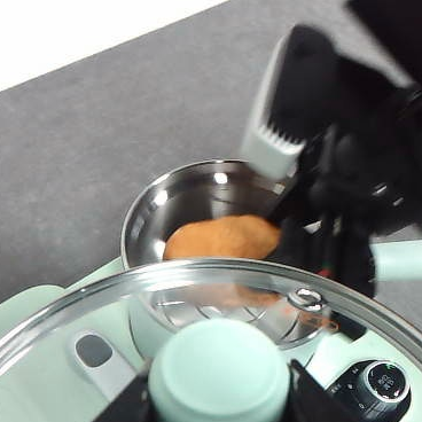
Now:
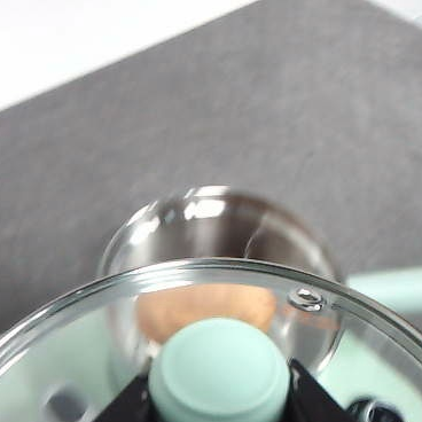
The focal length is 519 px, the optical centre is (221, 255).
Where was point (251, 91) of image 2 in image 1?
[265, 70]
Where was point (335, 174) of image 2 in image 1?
hidden
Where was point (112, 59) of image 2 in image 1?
[130, 36]
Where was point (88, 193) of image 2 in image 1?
[107, 164]
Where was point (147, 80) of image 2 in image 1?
[164, 58]
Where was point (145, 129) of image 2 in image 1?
[161, 104]
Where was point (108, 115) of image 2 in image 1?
[126, 90]
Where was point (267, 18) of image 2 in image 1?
[282, 0]
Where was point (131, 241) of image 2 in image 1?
[153, 202]
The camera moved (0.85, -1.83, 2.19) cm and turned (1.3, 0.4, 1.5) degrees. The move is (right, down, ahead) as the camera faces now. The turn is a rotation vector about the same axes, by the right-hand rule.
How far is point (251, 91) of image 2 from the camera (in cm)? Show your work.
In image 1: (265, 70)
Lens distortion: small
Without the rotation = (265, 70) rotated by (-1.3, -0.4, -1.5) degrees = (256, 82)
Shift in y = 82 - 91 = -9 px, too small to triangulate
Depth ≈ 69.1 cm
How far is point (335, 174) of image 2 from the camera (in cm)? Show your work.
In image 1: hidden, so can't triangulate
Depth ≈ 60.6 cm
